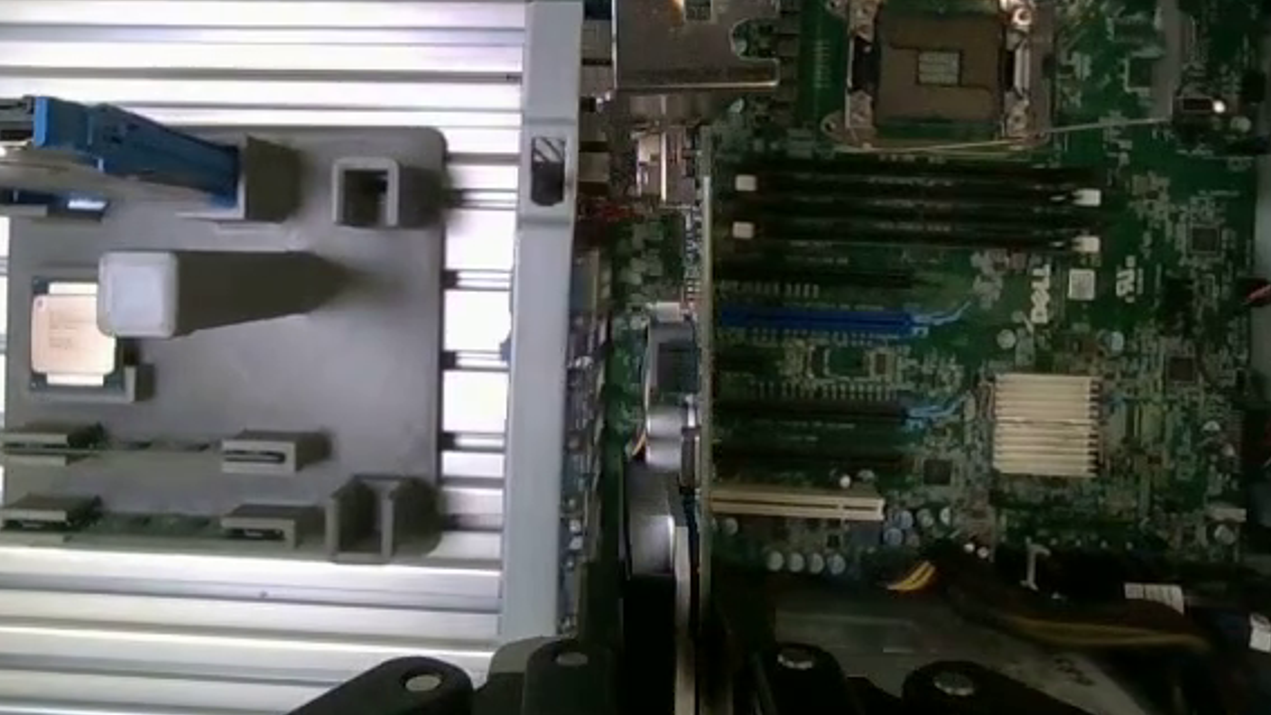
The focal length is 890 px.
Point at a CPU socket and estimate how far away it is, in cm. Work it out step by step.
Location: (942, 61)
Opposite edges: (848, 66), (1041, 66)
Apparent span = 1041 - 848 = 193 px
Physical span ≈ 8.6 cm
Distance from the camera = focal length × physical span / apparent span = 890 × 8.6 / 193 = 39.7 cm
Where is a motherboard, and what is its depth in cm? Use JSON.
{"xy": [958, 216], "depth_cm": 39.5}
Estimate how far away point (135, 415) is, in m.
0.430
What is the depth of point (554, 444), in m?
0.253
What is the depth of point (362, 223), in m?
0.402
